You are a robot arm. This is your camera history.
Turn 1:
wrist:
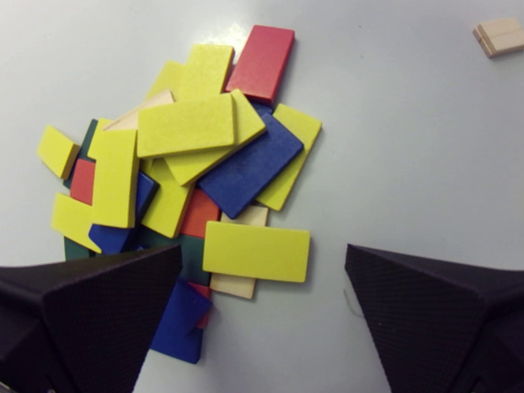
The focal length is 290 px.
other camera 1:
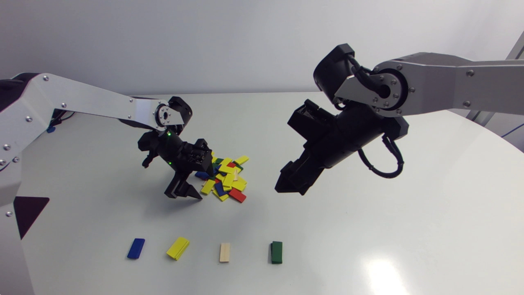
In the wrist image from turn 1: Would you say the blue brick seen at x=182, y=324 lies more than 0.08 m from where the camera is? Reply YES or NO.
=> YES
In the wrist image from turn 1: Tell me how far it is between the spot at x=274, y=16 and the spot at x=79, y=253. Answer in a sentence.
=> That's roughly 0.16 m.
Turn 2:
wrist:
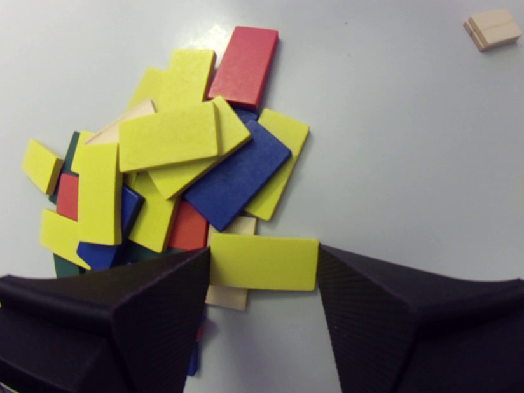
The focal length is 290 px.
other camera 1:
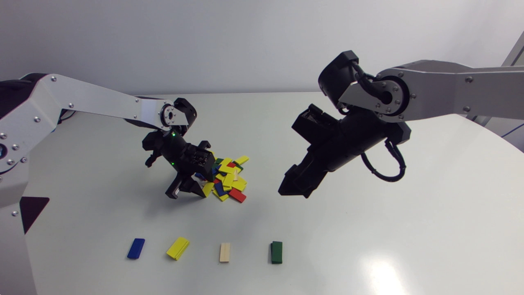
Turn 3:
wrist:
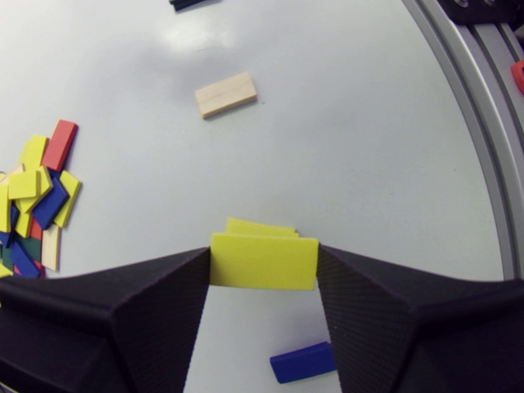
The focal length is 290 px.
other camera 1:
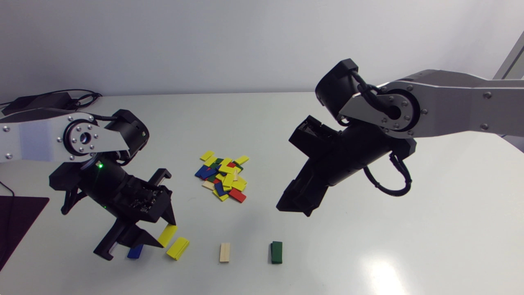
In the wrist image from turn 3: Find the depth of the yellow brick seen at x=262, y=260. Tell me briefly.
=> Close to 0.14 m.
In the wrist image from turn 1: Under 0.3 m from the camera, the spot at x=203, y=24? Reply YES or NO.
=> YES
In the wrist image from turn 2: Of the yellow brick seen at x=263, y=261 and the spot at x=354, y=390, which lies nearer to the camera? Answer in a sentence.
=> The spot at x=354, y=390 is in front.
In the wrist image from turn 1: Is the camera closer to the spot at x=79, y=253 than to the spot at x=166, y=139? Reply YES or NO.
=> NO
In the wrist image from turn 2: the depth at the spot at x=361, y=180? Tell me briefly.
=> 0.12 m from the camera.
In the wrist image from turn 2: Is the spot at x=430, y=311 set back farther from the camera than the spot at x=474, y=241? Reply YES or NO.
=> NO
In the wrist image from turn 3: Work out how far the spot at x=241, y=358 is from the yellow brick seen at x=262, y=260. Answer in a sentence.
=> I'd say 0.10 m.
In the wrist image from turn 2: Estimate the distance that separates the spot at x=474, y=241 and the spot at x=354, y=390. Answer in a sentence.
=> I get 0.09 m.
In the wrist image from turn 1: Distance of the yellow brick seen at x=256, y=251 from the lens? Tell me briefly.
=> 0.11 m or so.
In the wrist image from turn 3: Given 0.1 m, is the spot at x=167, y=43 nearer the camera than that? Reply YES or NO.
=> NO
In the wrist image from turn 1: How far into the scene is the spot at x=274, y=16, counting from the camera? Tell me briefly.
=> Estimated at 0.13 m.
